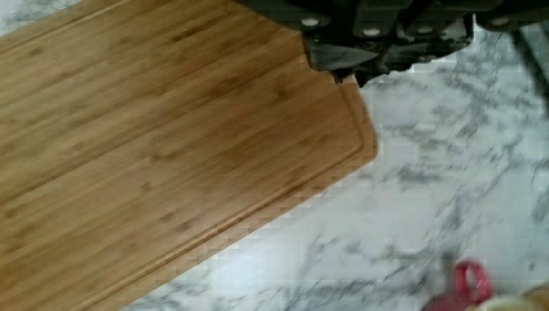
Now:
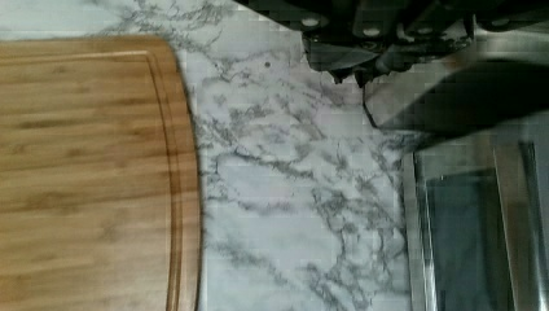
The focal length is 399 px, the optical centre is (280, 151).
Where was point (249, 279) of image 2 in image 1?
[397, 98]
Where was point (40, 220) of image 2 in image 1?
[224, 106]
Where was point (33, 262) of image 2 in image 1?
[234, 138]
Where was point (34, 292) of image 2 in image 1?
[246, 159]
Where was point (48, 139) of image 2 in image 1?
[198, 43]
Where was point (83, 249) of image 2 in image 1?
[267, 114]
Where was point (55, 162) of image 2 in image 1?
[212, 59]
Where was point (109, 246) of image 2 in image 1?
[285, 106]
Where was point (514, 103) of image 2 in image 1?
out of view
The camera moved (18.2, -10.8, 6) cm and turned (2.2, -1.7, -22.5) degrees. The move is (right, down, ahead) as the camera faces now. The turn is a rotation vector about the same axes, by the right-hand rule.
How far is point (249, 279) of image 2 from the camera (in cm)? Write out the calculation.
In image 1: (397, 98)
Lens distortion: small
Without the rotation = (397, 98) rotated by (-2.2, 1.7, 22.5) degrees = (418, 164)
Disparity in x = 418 − 249 = 169 px
Pixels from centre = 418 − 280 = 138 px
Depth = (focal length × move right − pixels from centre × move ahead) ÷ disparity = (399 × 18.2 − 138 × 6) ÷ 169 = (7261.8 − 828) ÷ 169 = 6433.8 ÷ 169 = 38.1 cm
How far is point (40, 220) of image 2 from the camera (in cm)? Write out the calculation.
In image 1: (224, 106)
Lens distortion: small
Without the rotation = (224, 106) rotated by (-2.2, 1.7, 22.5) degrees = (254, 106)
Disparity in x = 254 − 40 = 214 px
Pixels from centre = 254 − 280 = -26 px
Depth = (focal length × move right − pixels from centre × move ahead) ÷ disparity = (399 × 18.2 − (-26) × 6) ÷ 214 = (7261.8 − (-156)) ÷ 214 = 7417.8 ÷ 214 = 34.7 cm
